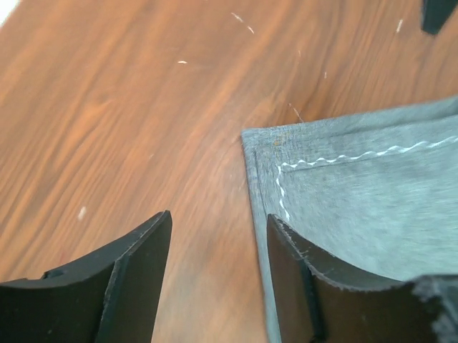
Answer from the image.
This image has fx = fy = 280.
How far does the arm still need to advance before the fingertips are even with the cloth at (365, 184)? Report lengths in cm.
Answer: 9.2 cm from the fingertips.
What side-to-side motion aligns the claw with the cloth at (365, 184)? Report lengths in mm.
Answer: Approximately 138 mm to the right.
